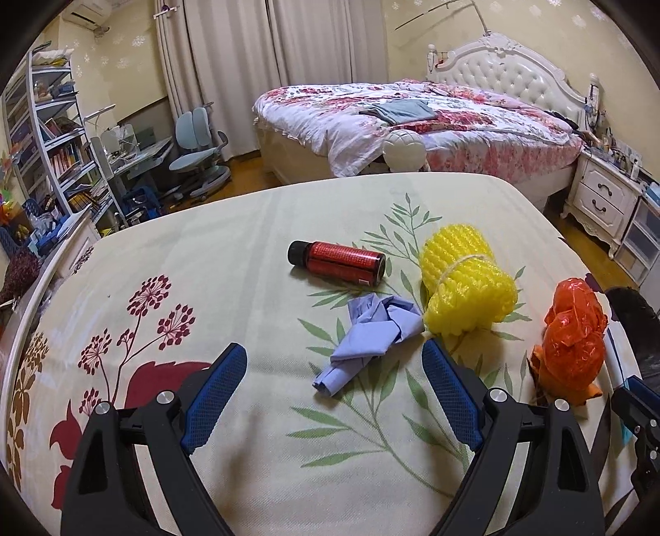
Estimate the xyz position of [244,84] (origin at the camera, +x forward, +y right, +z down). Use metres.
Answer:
(1.882, -0.872, -1.932)

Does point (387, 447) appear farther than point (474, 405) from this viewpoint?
Yes

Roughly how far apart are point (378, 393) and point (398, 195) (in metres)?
0.215

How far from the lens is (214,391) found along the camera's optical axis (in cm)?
8.2

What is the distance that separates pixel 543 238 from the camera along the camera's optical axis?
0.194 meters

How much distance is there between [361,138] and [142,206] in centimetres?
166.5

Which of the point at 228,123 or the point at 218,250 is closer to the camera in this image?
the point at 218,250

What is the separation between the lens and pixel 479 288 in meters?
0.106

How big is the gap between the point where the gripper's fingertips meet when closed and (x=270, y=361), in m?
0.041

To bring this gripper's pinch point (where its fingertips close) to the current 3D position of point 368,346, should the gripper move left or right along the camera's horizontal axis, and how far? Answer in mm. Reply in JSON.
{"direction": "right", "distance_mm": 19}

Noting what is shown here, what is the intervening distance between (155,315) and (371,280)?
18.4cm

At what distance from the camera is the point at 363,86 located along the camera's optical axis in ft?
5.392

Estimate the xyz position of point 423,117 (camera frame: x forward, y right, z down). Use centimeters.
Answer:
(53.0, 23.9, -41.4)

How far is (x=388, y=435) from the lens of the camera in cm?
10.5

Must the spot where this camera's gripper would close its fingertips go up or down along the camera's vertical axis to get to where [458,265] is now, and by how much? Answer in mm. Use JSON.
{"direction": "up", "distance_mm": 41}

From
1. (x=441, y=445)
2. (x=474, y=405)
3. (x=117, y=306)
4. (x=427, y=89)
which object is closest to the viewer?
(x=474, y=405)

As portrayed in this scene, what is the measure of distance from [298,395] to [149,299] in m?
0.176

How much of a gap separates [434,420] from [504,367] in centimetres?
5.6

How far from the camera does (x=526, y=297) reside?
150 millimetres

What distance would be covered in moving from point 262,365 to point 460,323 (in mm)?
114

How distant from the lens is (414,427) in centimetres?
10.6

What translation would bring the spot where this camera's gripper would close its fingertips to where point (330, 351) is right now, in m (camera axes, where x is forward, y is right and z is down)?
(0.012, 0.000, 0.008)

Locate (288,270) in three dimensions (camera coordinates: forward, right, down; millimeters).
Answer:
(198, -34, -6)

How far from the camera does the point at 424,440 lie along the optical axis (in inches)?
3.94

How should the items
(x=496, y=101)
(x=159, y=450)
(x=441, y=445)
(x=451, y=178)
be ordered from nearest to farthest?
(x=159, y=450) < (x=441, y=445) < (x=451, y=178) < (x=496, y=101)

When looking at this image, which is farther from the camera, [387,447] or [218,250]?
[218,250]

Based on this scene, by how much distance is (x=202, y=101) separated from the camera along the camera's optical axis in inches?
71.21
